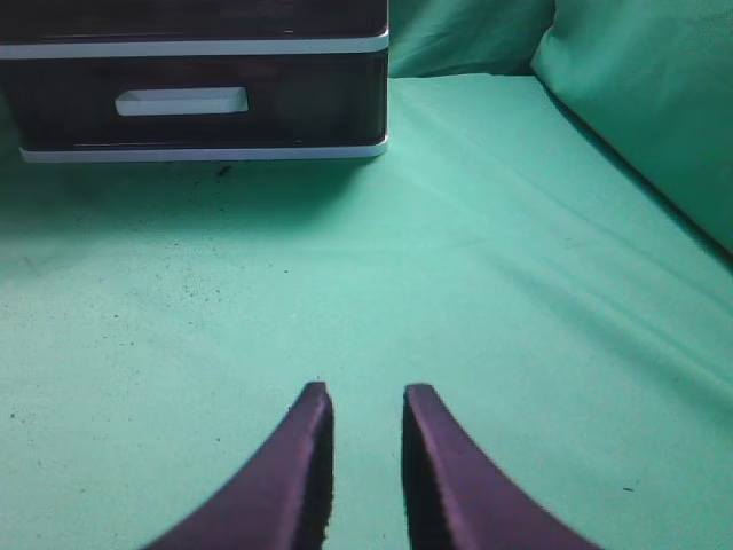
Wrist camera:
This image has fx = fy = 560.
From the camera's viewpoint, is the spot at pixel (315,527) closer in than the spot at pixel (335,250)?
yep
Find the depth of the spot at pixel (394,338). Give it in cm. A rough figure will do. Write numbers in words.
thirty-one centimetres
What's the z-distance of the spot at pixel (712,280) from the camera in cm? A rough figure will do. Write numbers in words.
thirty-three centimetres
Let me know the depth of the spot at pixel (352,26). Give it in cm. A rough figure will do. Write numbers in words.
forty-two centimetres
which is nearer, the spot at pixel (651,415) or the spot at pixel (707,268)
the spot at pixel (651,415)
